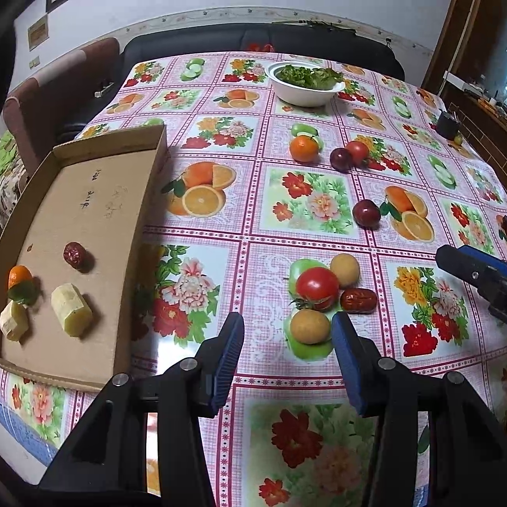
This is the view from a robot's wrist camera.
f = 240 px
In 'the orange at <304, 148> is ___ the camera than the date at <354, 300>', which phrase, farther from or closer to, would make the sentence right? Farther from.
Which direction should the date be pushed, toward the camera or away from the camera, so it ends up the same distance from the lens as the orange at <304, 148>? Away from the camera.
